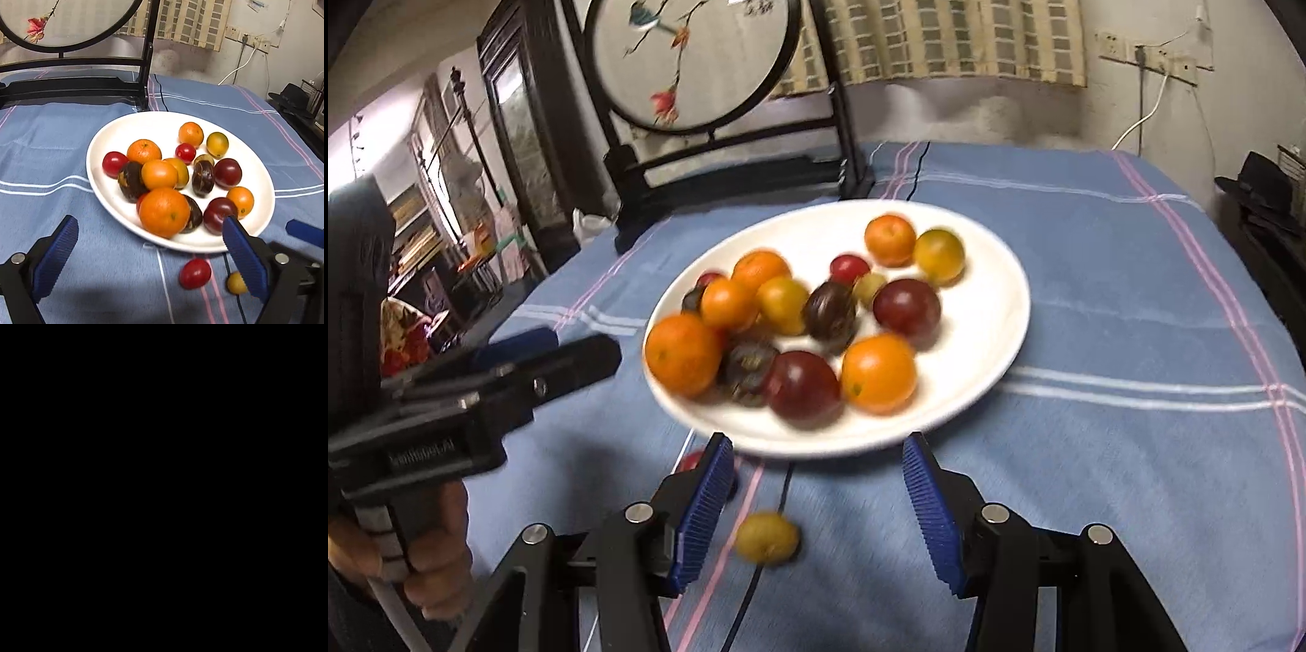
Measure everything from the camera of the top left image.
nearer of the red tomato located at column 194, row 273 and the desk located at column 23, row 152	red tomato
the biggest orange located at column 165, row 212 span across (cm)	4.5
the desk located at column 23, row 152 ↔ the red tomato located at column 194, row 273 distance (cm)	27.9
